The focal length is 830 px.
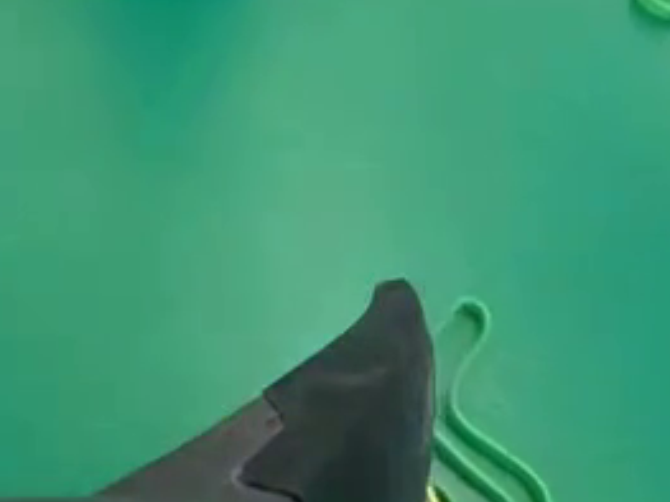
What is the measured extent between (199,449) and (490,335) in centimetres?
18.8

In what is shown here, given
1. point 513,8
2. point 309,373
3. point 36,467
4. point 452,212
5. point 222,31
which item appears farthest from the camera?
point 513,8

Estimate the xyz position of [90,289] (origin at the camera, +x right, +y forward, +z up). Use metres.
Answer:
(-0.063, 0.243, -0.010)

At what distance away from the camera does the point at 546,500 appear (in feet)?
0.737

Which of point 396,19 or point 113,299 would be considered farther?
point 396,19

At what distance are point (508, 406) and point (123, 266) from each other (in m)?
0.114

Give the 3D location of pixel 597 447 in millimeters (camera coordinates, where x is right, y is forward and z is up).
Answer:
(76, 236, -58)

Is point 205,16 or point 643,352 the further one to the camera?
point 205,16

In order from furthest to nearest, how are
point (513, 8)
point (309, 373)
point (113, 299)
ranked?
1. point (513, 8)
2. point (113, 299)
3. point (309, 373)

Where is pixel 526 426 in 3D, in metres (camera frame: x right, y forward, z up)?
(0.055, 0.237, -0.051)

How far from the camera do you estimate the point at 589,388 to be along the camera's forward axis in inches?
9.61

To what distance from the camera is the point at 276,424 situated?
73mm

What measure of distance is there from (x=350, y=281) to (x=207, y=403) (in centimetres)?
5.2

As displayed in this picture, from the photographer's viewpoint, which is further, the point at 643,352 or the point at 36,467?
the point at 643,352

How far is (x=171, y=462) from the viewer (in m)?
0.069

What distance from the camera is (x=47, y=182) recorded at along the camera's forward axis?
0.256 m

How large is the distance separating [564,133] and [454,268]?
7.2cm

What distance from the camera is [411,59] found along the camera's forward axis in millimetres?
295

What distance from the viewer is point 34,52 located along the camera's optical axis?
10.86 inches

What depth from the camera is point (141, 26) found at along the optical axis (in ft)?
0.939

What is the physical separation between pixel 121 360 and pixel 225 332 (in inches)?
1.05

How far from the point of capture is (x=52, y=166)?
258 mm
